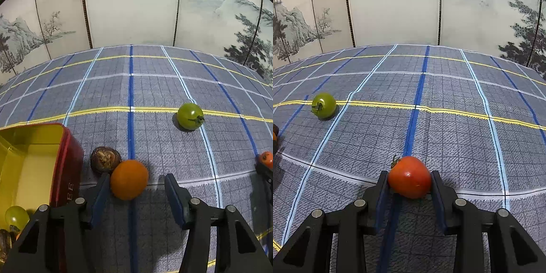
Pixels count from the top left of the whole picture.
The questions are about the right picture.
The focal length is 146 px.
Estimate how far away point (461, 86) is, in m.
0.229
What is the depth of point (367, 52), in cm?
37.6
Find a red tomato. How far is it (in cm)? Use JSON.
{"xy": [409, 177], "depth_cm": 9.9}
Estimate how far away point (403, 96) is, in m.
0.208
